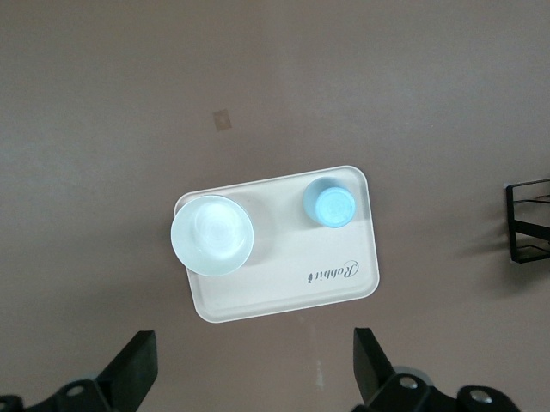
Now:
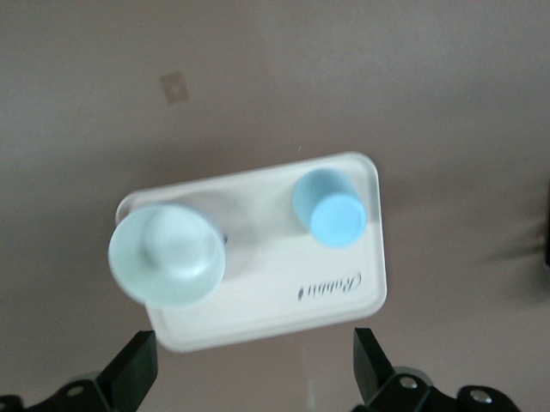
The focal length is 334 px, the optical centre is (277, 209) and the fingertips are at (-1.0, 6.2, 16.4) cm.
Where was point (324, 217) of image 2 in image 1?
[325, 201]
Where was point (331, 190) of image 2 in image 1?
[330, 186]
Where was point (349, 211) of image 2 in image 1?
[342, 198]
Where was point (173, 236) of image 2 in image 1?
[215, 225]
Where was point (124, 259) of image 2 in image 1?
[178, 240]
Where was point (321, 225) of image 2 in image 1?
[323, 208]
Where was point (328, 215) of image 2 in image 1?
[328, 200]
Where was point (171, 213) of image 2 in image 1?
[214, 206]
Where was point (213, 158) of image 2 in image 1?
[247, 169]
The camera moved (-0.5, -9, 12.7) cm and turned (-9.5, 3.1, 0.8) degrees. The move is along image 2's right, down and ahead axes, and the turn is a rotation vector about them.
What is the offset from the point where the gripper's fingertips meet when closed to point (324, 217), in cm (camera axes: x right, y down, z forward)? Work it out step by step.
In image 1: (325, 201)
Lens distortion: small
Without the rotation = (325, 201) rotated by (9.5, -3.1, -0.8) degrees = (307, 145)
Parallax in y = 145 - 217 = -72 px
Pixels from centre = 145 - 209 = -64 px
Depth = (focal length * move down - pixels from centre * move ahead) / parallax = (334 * (-9) - (-64) * 12.7) / (-72) = (-3006 - (-812.8)) / (-72) = -2193.2 / (-72) = 30.5 cm
Right of the camera = (x - centre x) * depth / focal length = (324 - 277) * 30.5 / 334 = 4.3 cm
Down from the camera = (y - centre y) * depth / focal length = (217 - 209) * 30.5 / 334 = 0.7 cm
From the fingertips = (right, down, depth) - fingertips = (4.3, 0.7, 30.5) - (-1.0, 6.2, 16.4) = (5.3, -5.5, 14.1) cm
Between the fingers? no
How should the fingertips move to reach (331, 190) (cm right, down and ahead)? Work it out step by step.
In image 1: (330, 186)
Lens distortion: small
Without the rotation = (330, 186) rotated by (9.5, -3.1, -0.8) degrees = (312, 129)
Parallax in y = 129 - 190 = -61 px
Pixels from centre = 129 - 209 = -80 px
Depth = (focal length * move down - pixels from centre * move ahead) / parallax = (334 * (-9) - (-80) * 12.7) / (-61) = (-3006 - (-1016)) / (-61) = -1990 / (-61) = 32.6 cm
Right of the camera = (x - centre x) * depth / focal length = (331 - 277) * 32.6 / 334 = 5.3 cm
Down from the camera = (y - centre y) * depth / focal length = (190 - 209) * 32.6 / 334 = -1.9 cm
From the fingertips = (right, down, depth) - fingertips = (5.3, -1.9, 32.6) - (-1.0, 6.2, 16.4) = (6.3, -8.1, 16.2) cm
Between the fingers? no
